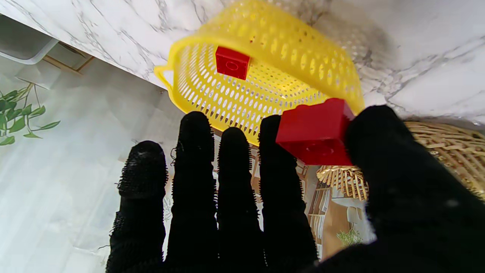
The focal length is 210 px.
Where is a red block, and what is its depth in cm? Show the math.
Location: (314, 130)
Edge pixels: (278, 130), (344, 132)
Apparent size = sqrt((344 - 278)^2 + (132 - 130)^2) = 66 px
True size ≈ 2.8 cm
Distance from the camera = focal length * true size / apparent size = 210 * 2.8 / 66 = 8.9 cm
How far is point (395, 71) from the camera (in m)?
0.178
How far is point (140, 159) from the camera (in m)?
0.089
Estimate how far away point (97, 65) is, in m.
0.571
